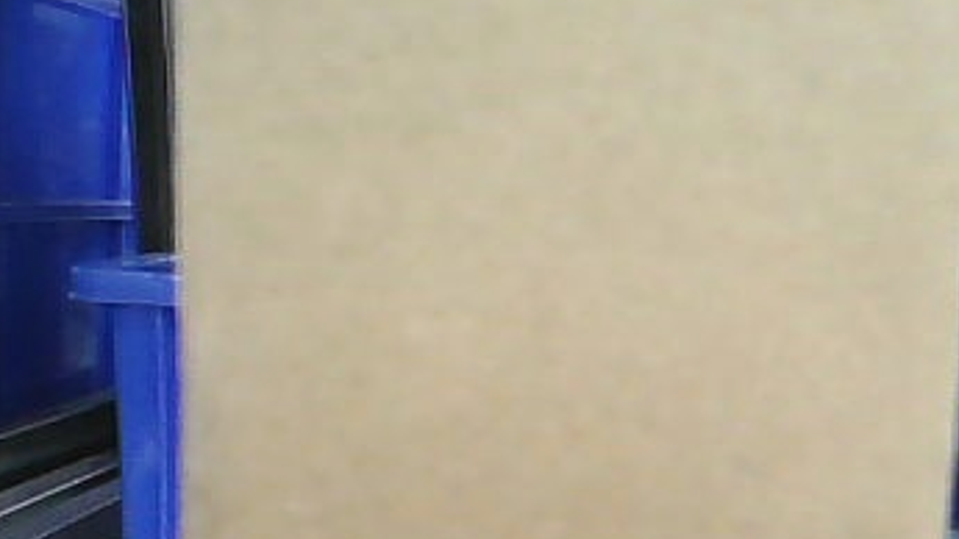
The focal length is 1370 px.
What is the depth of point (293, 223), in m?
0.077
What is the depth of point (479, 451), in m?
0.079
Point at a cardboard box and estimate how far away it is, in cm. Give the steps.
Location: (554, 379)
Endpoints: (184, 486), (948, 491)
Span in pixels = sqrt((948 - 184)**2 + (491 - 486)**2) = 764 px
Physical span ~ 4.6 cm
Depth = focal length * physical span / span in pixels = 1370 * 4.6 / 764 = 8.2 cm
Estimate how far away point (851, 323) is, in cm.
8.0
